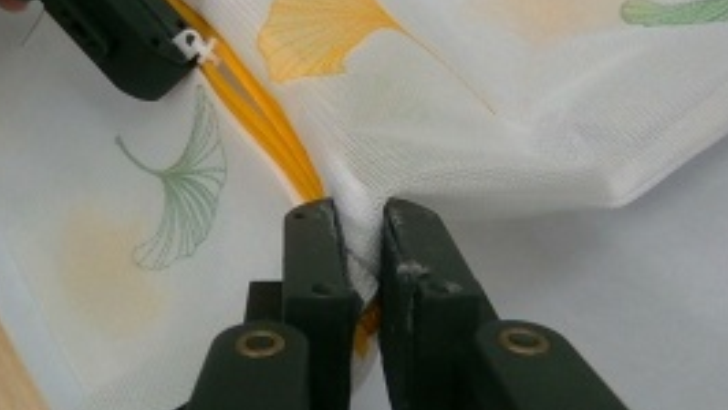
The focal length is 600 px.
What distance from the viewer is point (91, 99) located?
213 millimetres

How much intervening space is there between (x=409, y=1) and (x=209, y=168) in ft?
0.281

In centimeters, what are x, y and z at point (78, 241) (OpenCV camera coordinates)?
(-9.4, 1.2, 18.8)

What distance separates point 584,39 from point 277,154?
0.096 metres

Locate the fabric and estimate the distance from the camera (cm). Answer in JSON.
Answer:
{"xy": [510, 138], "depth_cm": 16.0}

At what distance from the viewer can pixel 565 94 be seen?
172 mm

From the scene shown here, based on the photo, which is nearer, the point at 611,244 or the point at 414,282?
the point at 414,282

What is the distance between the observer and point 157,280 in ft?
0.575

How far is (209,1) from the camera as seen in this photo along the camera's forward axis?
6.94 inches

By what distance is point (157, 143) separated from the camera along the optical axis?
0.198m

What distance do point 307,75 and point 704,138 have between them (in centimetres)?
10.2

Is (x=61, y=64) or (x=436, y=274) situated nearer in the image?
(x=436, y=274)

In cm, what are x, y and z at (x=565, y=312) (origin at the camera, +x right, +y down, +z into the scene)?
(4.9, 2.7, 14.8)

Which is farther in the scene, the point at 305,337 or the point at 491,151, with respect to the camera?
the point at 491,151

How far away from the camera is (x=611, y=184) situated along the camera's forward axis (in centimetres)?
14.8

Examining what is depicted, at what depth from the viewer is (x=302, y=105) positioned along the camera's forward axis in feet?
0.453

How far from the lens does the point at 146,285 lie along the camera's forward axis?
17.6 cm

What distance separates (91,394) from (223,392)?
126mm

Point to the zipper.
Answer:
(291, 157)
